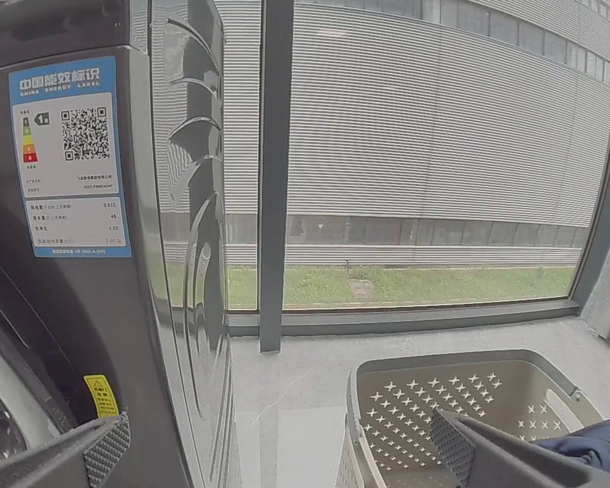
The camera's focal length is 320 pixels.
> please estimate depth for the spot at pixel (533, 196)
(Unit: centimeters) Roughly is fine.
112 centimeters from the camera.
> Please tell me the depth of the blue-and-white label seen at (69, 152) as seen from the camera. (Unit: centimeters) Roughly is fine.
I'd estimate 14 centimeters.
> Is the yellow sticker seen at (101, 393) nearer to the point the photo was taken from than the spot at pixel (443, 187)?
Yes.
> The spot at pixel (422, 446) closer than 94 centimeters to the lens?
Yes.
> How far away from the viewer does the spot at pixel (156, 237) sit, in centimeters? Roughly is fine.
It's about 19 centimeters away.
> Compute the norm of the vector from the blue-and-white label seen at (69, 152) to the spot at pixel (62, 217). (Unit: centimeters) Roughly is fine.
approx 4 centimeters
